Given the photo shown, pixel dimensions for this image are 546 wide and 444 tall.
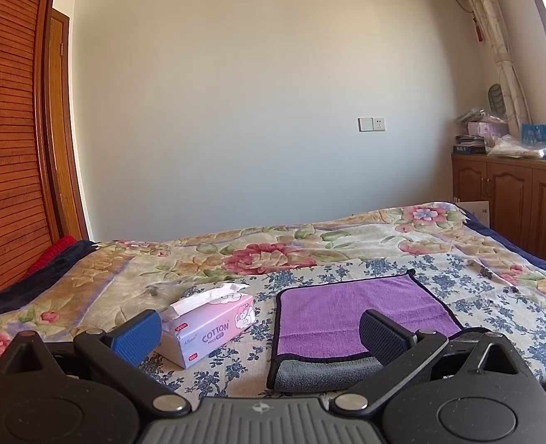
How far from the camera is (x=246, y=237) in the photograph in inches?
42.68

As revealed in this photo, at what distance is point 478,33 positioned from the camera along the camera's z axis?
158.2 centimetres

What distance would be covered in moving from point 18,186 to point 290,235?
930 millimetres

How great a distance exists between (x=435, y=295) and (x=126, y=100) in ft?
6.467

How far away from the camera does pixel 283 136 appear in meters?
1.821

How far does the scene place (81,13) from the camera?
1547 millimetres

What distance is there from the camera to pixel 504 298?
0.443m

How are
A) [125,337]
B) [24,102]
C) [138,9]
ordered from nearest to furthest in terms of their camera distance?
1. [125,337]
2. [24,102]
3. [138,9]

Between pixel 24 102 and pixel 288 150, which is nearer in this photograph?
pixel 24 102

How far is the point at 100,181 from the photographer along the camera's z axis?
1.836 m

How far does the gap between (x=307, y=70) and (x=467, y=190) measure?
1.268 meters

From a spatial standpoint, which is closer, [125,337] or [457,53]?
[125,337]

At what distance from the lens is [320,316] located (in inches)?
19.57

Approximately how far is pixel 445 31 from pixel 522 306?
212.8cm

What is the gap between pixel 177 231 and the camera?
6.335 ft

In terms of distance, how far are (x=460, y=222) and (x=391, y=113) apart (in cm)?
105.9

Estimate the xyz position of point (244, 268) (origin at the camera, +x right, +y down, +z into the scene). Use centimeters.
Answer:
(-7.9, 12.8, 85.0)

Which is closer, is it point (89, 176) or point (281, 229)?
point (281, 229)

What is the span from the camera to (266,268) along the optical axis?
0.827 meters

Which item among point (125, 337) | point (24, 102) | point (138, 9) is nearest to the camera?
point (125, 337)

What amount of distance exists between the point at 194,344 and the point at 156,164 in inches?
65.17

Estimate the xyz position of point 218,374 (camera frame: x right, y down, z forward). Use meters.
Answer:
(-0.072, 0.203, 0.371)

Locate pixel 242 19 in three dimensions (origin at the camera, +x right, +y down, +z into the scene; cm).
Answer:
(-17.6, -128.6, 164.0)
